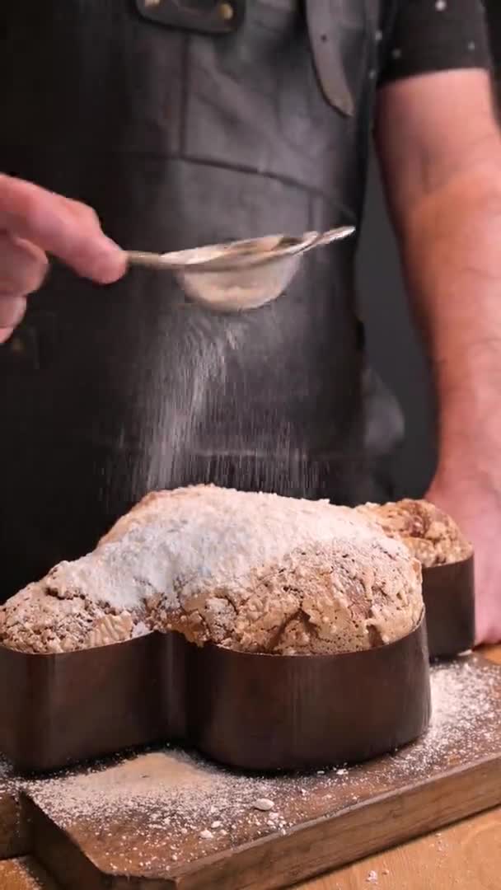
Give the depth of the brown paper baking mold at (449, 608) relative to the camera.
=> 36.2 in
I want to know how far the point at (65, 699) is from the camera.
=> 30.6 in
Of the two, the point at (28, 347) and the point at (258, 628), which is closest to the camera?
=> the point at (258, 628)
Estimate the distance between the camera and the point at (331, 116).
=> 46.6 in
Using depth, how far is the point at (65, 699) from the brown paper baking mold at (449, 608)?
=> 10.3 in
